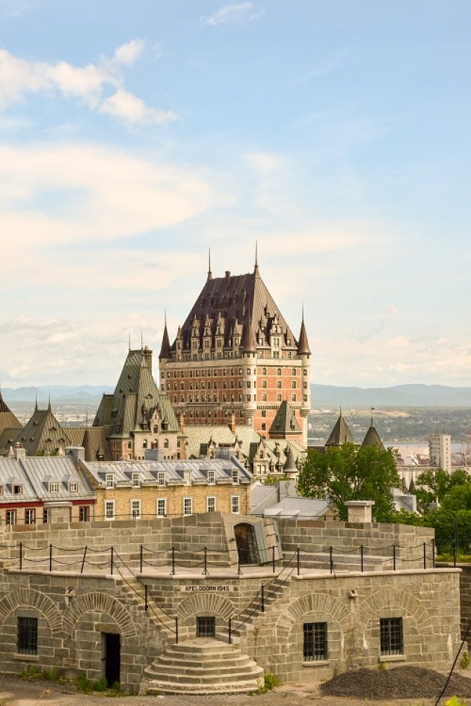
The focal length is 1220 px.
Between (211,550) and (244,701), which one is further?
(211,550)

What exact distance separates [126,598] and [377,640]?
757 cm

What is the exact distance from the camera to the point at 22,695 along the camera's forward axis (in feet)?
107

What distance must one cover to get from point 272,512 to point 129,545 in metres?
17.6

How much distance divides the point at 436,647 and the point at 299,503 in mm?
25433

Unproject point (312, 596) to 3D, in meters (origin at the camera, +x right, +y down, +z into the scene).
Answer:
(2.22, 7.00, 35.00)

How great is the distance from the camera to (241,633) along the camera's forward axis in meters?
33.9

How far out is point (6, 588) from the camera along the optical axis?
36000 mm

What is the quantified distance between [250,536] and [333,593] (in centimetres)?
564

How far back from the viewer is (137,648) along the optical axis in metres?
34.0

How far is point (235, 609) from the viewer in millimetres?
34469

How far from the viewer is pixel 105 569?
3681 centimetres

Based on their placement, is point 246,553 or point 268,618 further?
point 246,553

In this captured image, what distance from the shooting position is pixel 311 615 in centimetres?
3500

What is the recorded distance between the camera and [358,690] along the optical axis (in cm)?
3294

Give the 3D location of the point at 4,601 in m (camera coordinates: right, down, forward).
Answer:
(-6.83, 7.33, 35.97)

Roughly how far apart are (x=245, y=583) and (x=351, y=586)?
3212mm

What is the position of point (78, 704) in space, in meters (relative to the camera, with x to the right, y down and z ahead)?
(-4.05, 9.10, 31.55)

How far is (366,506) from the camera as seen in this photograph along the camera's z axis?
1626 inches

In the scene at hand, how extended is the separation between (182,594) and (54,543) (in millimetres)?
5697
